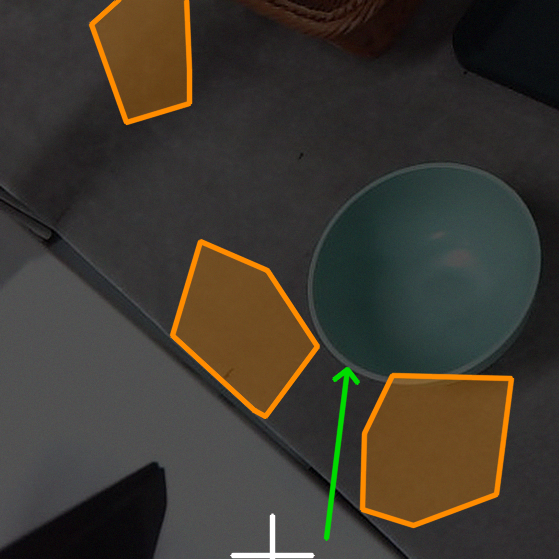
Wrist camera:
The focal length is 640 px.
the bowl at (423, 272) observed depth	37.0 centimeters
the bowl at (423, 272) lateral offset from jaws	right 3.2 centimeters
